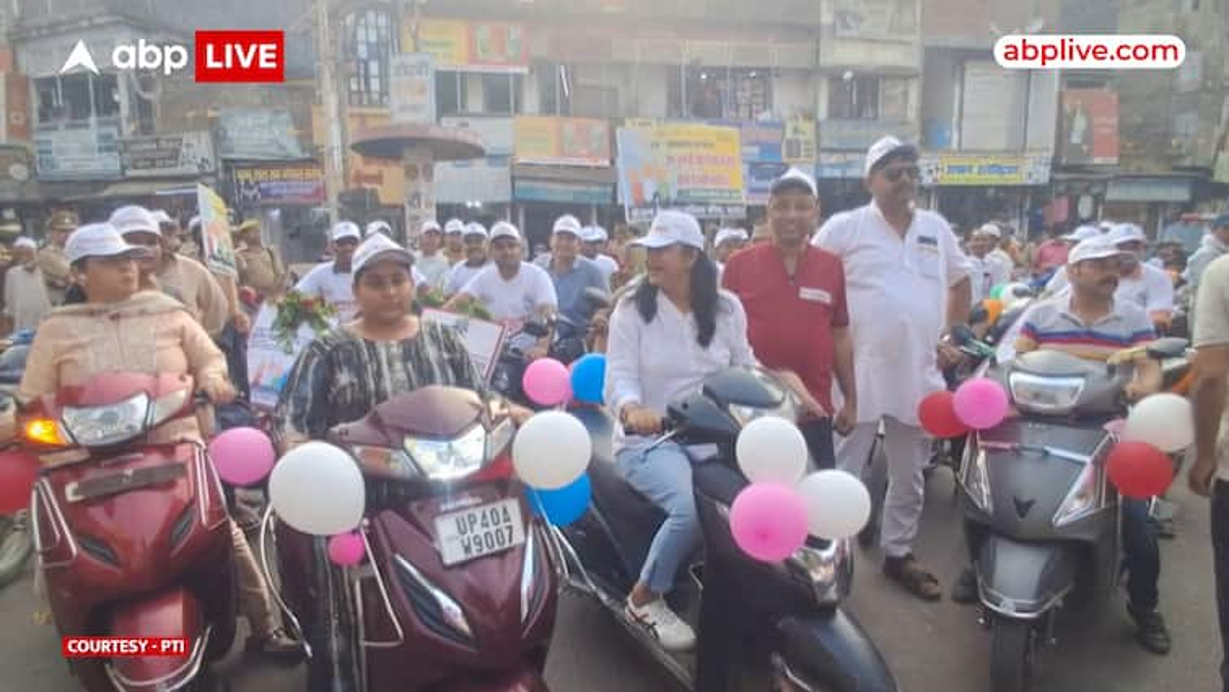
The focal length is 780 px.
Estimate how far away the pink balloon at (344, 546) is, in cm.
199.2
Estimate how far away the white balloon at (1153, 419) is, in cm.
271.9
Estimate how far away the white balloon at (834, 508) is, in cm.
205.9
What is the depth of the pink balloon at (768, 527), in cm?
198.9
